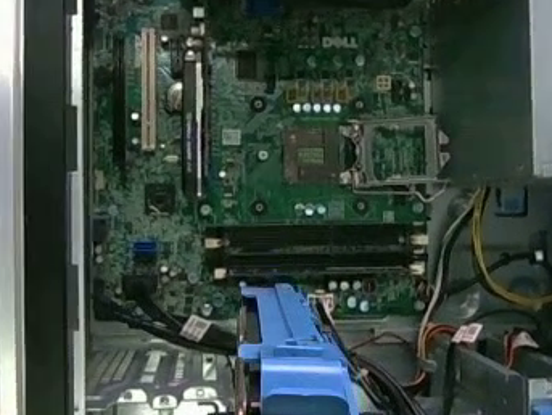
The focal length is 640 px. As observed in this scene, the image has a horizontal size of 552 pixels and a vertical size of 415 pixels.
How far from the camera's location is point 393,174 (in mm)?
475

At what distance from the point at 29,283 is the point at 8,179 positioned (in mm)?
196

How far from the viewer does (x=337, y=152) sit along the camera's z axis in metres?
0.470

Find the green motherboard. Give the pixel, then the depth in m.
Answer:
(269, 142), 0.467 m

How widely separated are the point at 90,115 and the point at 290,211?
0.523ft

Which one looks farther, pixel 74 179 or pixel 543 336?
pixel 543 336

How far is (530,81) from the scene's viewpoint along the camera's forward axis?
34.3cm

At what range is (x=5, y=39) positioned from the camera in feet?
1.522

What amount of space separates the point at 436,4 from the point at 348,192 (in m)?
0.155

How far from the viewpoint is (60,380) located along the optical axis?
0.295m

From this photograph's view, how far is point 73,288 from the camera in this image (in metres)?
0.301

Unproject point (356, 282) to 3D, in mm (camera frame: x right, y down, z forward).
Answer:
(58, 54, 462)

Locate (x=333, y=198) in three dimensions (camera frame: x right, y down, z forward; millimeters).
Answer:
(42, -7, 471)

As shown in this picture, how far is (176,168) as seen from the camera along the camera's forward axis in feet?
1.503

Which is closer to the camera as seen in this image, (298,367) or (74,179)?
(298,367)

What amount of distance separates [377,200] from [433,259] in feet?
0.206

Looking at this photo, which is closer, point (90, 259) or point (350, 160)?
point (90, 259)

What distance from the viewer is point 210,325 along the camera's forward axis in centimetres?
38.3
